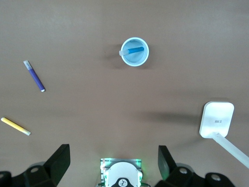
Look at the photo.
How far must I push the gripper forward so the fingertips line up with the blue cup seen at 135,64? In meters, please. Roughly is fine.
~0.36 m
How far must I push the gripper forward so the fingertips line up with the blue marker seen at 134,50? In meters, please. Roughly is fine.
~0.37 m
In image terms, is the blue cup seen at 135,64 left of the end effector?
no
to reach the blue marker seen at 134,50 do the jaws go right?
yes
